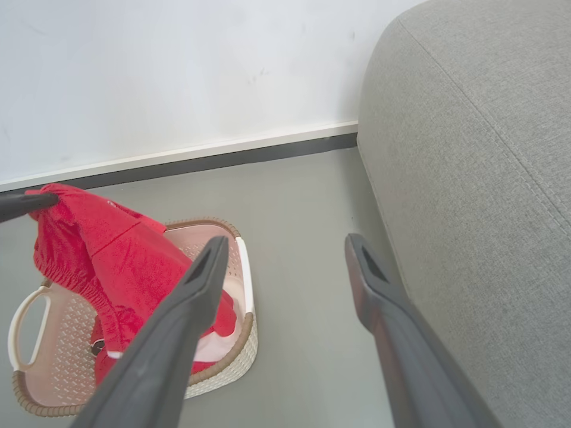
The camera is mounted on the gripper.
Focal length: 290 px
**Could you figure out which of the seat at (509, 178) and pixel (96, 242) is farther away?**
pixel (96, 242)

**Pixel (143, 56) and pixel (116, 407): which one is nearer to the camera?**
pixel (116, 407)

**How far away does pixel (332, 293) sit from the point where this was shot (cm)?**
49.7 centimeters

**how far away is pixel (264, 226) from the camera in this shot
Measure in cm.**
61.5 centimeters

